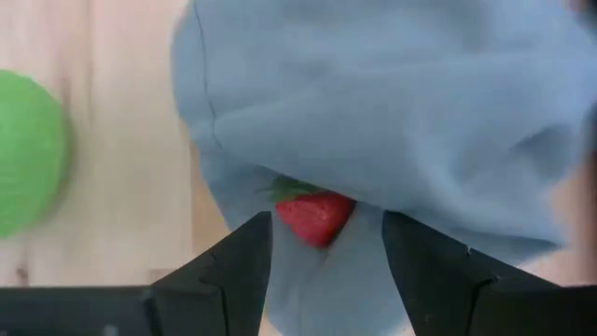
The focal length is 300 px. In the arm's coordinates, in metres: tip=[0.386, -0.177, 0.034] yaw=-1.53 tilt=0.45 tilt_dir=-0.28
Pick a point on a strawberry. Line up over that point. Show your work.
Strawberry: pixel (313, 209)
Spot straight below the gripper: (325, 220)
Error right in the picture ≈ -0.004 m
Error up in the picture ≈ 0.004 m
Picture right, in the arm's axes = (cos(yaw), sin(yaw)) = (cos(-1.53), sin(-1.53)) = (0.041, -0.999)
Picture up, in the arm's axes = (-sin(yaw), cos(yaw)) = (0.999, 0.041)
Move = error right × picture right + error up × picture up = -0.004 × (0.041, -0.999) + 0.004 × (0.999, 0.041) = (0.004, 0.004) m
New position = tip + move = (0.386, -0.177) + (0.004, 0.004) = (0.390, -0.173) m
Length of the move = √(0.004² + 0.004²) = 0.006 m
Lined up already (within 0.02 m)? 0.006 < 0.02, so yes
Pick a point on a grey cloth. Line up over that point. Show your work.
Grey cloth: pixel (407, 102)
Spot straight below the gripper: (325, 220)
Error right in the picture ≈ 0.020 m
Error up in the picture ≈ 0.038 m
Picture right, in the arm's axes = (cos(yaw), sin(yaw)) = (cos(-1.53), sin(-1.53)) = (0.041, -0.999)
Picture up, in the arm's axes = (-sin(yaw), cos(yaw)) = (0.999, 0.041)
Move = error right × picture right + error up × picture up = 0.020 × (0.041, -0.999) + 0.038 × (0.999, 0.041) = (0.039, -0.018) m
New position = tip + move = (0.386, -0.177) + (0.039, -0.018) = (0.425, -0.195) m
Length of the move = √(0.039² + (-0.018)²) = 0.043 m
Lined up already (within 0.02 m)? 0.043 ≥ 0.02, so no
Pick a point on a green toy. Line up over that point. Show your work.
Green toy: pixel (34, 136)
Spot straight below the gripper: (325, 220)
Error right in the picture ≈ -0.106 m
Error up in the picture ≈ 0.031 m
Picture right, in the arm's axes = (cos(yaw), sin(yaw)) = (cos(-1.53), sin(-1.53)) = (0.041, -0.999)
Picture up, in the arm's axes = (-sin(yaw), cos(yaw)) = (0.999, 0.041)
Move = error right × picture right + error up × picture up = -0.106 × (0.041, -0.999) + 0.031 × (0.999, 0.041) = (0.027, 0.107) m
New position = tip + move = (0.386, -0.177) + (0.027, 0.107) = (0.413, -0.070) m
Length of the move = √(0.027² + 0.107²) = 0.110 m
Lined up already (within 0.02 m)? 0.110 ≥ 0.02, so no
